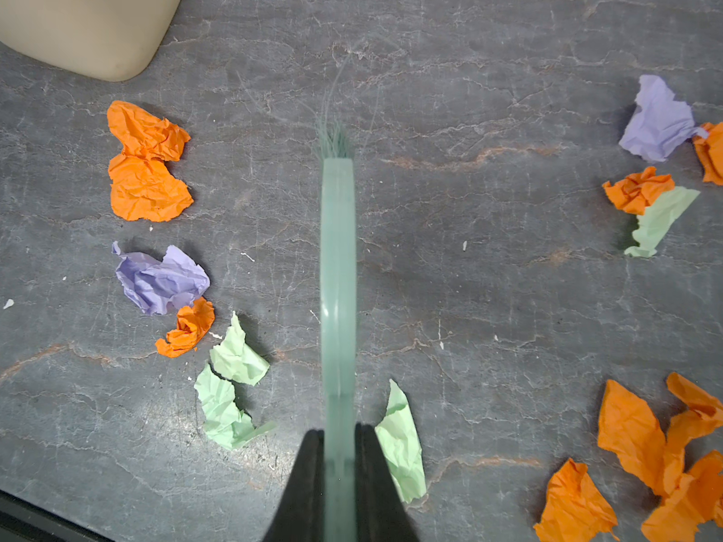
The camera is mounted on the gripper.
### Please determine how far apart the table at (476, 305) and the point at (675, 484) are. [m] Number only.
0.180

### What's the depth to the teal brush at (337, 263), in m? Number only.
0.079

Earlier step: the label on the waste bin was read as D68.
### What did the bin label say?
It said D68.

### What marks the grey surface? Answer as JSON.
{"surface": "grey", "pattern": "stone-like, with thin pale and rust-brown veins"}

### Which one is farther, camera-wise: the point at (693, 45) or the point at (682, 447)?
point at (693, 45)

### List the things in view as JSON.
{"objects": ["green brush", "dark gripper fingers", "orange paper scraps", "purple paper scraps", "light green paper scraps", "beige rounded object", "grey stone-look surface"]}

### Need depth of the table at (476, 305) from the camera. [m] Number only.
0.285

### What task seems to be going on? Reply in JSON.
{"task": "sweeping up crumpled paper scraps with a brush"}

